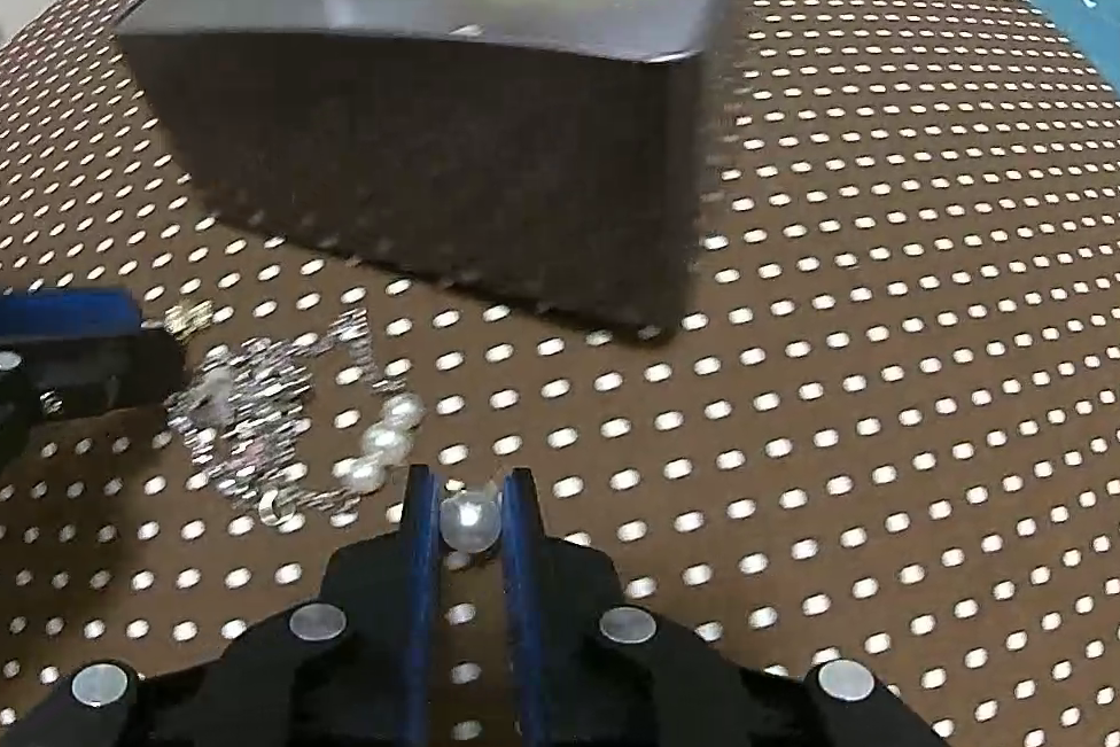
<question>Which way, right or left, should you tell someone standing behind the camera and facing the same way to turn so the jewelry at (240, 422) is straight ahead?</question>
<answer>Left</answer>
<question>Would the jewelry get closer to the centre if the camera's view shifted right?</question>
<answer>No</answer>
